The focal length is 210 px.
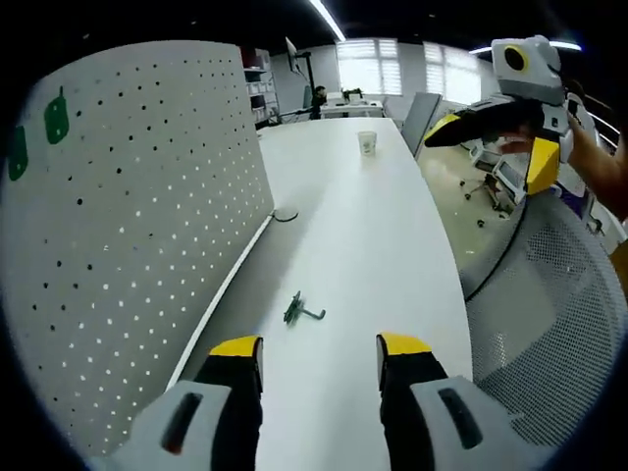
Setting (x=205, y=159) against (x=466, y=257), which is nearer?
(x=205, y=159)

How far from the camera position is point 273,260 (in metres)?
0.336

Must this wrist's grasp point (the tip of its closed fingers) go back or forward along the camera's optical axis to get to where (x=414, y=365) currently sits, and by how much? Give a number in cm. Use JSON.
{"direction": "back", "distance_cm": 5.7}

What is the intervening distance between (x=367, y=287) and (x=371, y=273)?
27 millimetres

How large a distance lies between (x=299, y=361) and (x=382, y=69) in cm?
603.0

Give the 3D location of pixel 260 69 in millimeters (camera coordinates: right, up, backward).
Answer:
(-1191, 3538, -3095)

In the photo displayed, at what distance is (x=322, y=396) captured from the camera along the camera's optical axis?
0.169 meters

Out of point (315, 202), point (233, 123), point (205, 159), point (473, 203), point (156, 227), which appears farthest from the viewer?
point (473, 203)

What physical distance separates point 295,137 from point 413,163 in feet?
2.358

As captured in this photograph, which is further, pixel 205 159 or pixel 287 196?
pixel 287 196

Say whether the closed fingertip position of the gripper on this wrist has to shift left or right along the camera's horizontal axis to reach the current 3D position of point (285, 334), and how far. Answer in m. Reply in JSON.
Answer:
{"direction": "left", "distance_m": 0.038}

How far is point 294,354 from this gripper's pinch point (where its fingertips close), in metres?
0.120

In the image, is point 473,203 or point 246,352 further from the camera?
point 473,203

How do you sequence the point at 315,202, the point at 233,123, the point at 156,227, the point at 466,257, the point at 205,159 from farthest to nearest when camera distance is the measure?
the point at 466,257 → the point at 315,202 → the point at 233,123 → the point at 205,159 → the point at 156,227

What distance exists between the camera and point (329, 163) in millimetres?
651

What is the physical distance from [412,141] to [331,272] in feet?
2.419

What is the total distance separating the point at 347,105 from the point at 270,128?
2.043m

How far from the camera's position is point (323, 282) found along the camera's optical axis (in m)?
0.289

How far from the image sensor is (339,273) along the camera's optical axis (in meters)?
0.297

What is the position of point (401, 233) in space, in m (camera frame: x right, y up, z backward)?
(0.148, 0.012, -0.347)

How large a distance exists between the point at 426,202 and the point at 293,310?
36.1cm

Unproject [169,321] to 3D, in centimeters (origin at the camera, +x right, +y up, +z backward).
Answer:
(-17.9, -9.8, -18.8)

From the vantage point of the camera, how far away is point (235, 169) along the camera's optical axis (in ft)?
0.992

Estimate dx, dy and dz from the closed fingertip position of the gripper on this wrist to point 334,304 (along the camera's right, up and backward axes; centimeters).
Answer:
(2.3, -3.3, -13.4)

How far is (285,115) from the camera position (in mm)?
1727

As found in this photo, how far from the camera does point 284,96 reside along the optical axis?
426.7cm

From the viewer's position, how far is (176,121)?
17.1 centimetres
